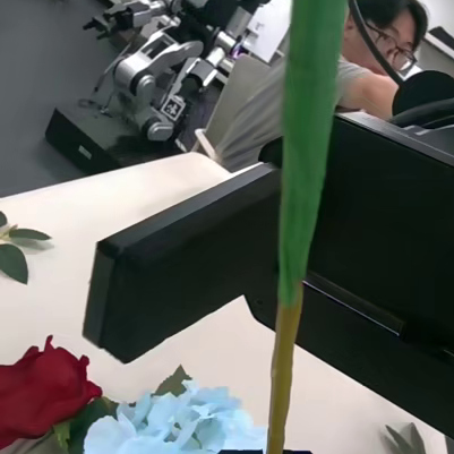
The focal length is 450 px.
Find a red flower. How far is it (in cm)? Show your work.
Pixel: (31, 395)
Opposite edges: (19, 361), (56, 424)
Size in the image = sqrt((56 - 19)**2 + (424 - 361)**2) = 73 px
True size ~ 5.5 cm
Distance from the camera = focal length * true size / size in the image = 450 * 5.5 / 73 = 33.9 cm
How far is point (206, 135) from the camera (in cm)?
162.2
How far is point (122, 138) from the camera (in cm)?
244.8
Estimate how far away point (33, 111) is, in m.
2.51
